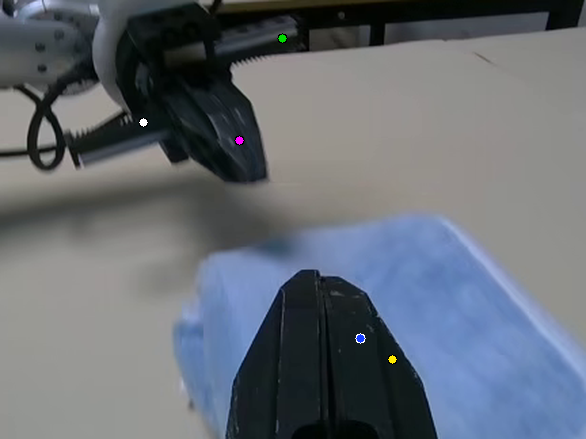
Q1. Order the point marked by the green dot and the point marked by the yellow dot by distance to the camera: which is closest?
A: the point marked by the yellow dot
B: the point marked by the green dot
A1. A

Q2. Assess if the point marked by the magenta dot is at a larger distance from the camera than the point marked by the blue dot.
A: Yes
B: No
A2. A

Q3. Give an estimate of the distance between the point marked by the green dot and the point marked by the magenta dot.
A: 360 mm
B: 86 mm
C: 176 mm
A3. B

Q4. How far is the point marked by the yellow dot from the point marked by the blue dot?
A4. 7 mm.

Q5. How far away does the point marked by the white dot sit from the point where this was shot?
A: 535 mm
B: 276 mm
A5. B

